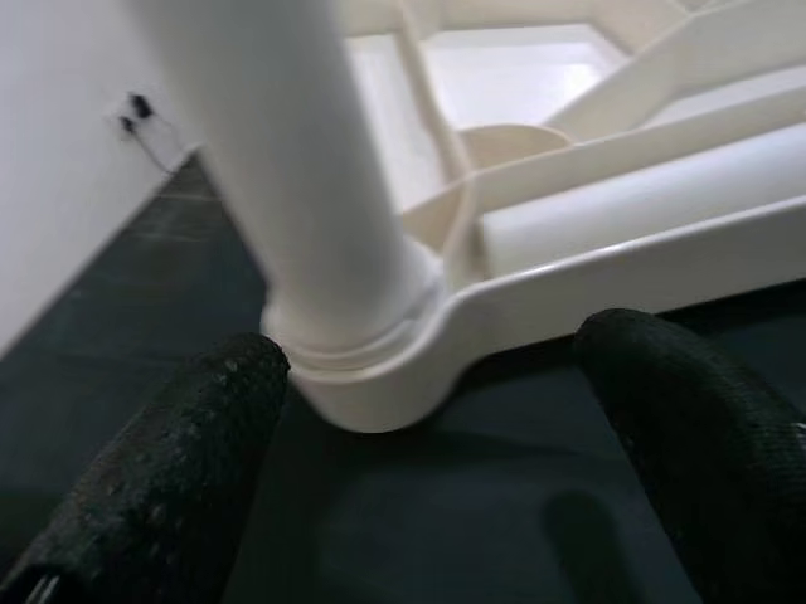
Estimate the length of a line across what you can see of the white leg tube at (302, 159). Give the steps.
True size ≈ 3.3 cm
Edge pixels: (226, 193), (368, 131)
Size in pixels = sqrt((368 - 226)^2 + (193 - 131)^2) = 155 px
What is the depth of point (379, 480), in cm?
15.7
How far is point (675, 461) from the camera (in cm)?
7.3
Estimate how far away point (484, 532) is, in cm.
14.3
